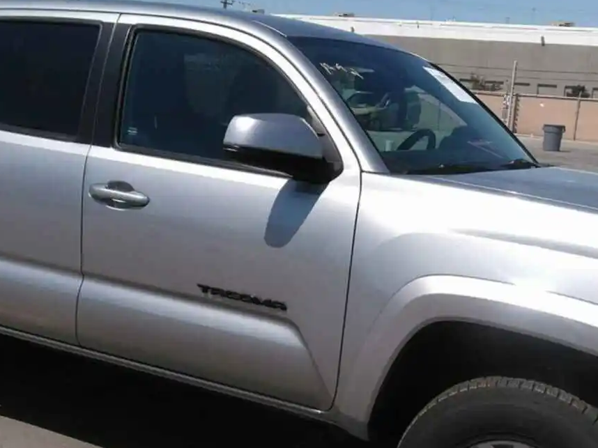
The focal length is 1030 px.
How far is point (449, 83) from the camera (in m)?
4.951
